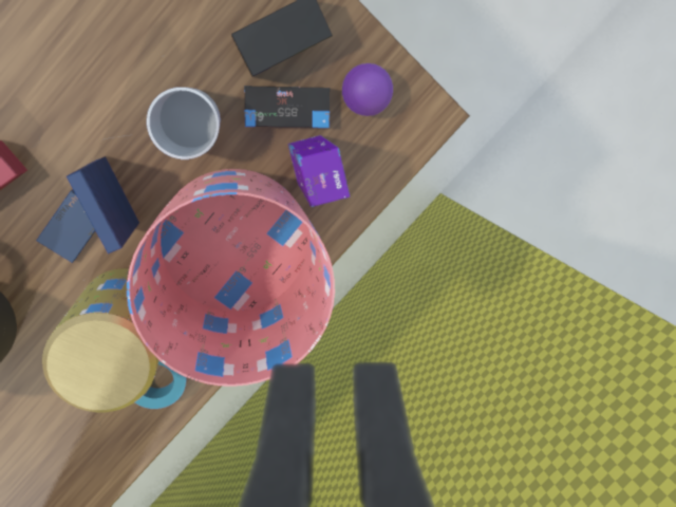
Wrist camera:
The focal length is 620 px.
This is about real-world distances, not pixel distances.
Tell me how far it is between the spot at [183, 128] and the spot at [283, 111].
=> about 80 millimeters
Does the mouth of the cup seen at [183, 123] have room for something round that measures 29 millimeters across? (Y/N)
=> Y
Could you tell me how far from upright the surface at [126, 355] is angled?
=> about 90 deg
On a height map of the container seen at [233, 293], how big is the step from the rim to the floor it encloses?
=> about 128 millimeters
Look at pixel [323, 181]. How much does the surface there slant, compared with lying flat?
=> about 0 deg
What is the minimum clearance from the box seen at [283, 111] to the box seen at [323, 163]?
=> about 7 millimeters
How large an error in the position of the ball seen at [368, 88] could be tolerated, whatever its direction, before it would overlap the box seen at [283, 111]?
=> about 9 millimeters
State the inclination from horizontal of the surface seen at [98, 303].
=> about 90 deg
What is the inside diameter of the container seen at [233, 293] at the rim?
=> about 128 millimeters
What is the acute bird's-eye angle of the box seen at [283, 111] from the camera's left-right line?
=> about 1 deg
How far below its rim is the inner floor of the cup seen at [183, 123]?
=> about 54 millimeters
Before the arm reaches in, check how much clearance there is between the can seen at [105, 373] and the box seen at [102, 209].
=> about 34 millimeters
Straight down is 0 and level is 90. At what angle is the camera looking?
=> about 18 deg
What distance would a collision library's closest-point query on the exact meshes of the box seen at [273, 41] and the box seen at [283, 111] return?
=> about 7 millimeters
